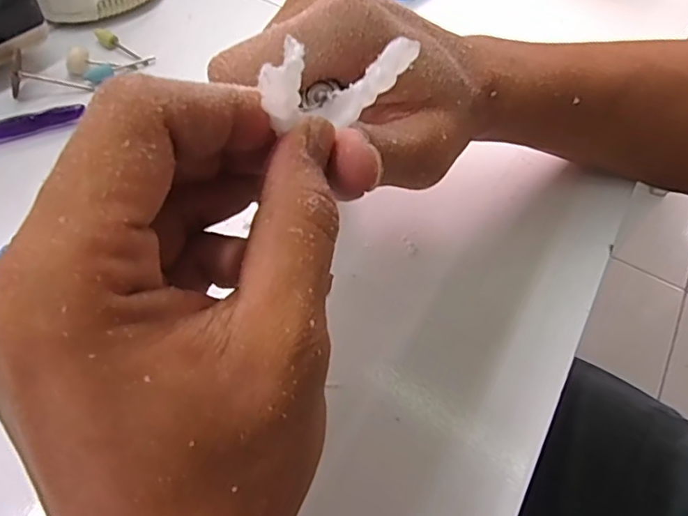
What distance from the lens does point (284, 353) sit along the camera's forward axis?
122 mm

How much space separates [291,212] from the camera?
13.5 centimetres

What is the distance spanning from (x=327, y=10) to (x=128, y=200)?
11.0 cm

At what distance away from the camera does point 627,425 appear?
48.9 cm

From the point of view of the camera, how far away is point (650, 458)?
47.0 cm

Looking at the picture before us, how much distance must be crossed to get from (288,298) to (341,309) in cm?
13.0

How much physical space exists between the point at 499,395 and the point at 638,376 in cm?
134.6

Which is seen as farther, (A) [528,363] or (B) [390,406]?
(A) [528,363]

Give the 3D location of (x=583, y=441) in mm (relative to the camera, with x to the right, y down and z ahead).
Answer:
(210, 162, 487)

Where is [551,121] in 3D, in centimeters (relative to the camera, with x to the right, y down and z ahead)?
(10.0, -6.6, 26.6)

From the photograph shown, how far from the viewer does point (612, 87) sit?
0.878 feet

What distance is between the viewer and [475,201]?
315mm

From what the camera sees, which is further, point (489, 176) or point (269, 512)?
point (489, 176)

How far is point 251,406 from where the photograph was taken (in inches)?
4.56

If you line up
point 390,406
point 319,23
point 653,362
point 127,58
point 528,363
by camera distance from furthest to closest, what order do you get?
point 653,362 > point 127,58 > point 528,363 > point 390,406 > point 319,23

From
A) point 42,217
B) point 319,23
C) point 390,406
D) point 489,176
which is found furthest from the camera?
point 489,176

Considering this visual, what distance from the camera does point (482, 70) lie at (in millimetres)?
232

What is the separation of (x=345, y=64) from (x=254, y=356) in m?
0.12

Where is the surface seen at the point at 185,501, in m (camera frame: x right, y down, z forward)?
(-0.033, 0.050, 0.108)

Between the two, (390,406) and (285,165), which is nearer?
(285,165)

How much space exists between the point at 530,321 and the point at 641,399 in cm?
32.0

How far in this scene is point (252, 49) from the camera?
18.3 cm

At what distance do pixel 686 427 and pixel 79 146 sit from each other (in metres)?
0.55
